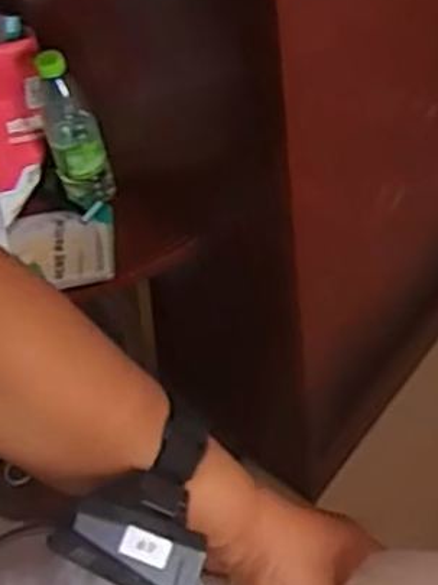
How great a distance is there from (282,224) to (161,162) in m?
0.18

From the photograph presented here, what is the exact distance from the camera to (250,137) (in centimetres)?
106.9

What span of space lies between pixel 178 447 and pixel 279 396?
79.6cm

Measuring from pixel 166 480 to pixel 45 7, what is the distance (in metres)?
0.73

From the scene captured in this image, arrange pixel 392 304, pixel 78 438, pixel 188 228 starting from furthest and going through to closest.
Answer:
pixel 392 304, pixel 188 228, pixel 78 438

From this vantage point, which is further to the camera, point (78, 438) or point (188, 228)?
point (188, 228)

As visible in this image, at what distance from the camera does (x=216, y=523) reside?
44.9 centimetres

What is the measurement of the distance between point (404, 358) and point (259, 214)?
41.7 centimetres

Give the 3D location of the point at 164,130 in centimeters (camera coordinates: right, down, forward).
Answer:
(-7.2, -21.0, 107.5)

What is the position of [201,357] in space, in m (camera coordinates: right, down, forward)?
(-0.023, 0.089, 1.217)

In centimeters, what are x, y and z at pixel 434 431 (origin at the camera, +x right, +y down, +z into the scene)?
(52.1, 33.1, 204.8)

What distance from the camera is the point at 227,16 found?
97.4 centimetres

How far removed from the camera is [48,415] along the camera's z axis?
0.41m

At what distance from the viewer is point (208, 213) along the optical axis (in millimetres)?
1109

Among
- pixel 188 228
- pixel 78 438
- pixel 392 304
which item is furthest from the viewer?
pixel 392 304

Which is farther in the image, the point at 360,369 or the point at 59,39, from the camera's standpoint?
the point at 360,369

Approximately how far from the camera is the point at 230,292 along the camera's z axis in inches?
45.95

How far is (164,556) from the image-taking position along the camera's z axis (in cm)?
41.2

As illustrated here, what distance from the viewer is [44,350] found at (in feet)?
1.32

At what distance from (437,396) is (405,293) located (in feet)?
2.79

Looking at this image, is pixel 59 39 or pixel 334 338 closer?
pixel 59 39

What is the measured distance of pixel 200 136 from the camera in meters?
1.07

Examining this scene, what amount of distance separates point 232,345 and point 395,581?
754 mm
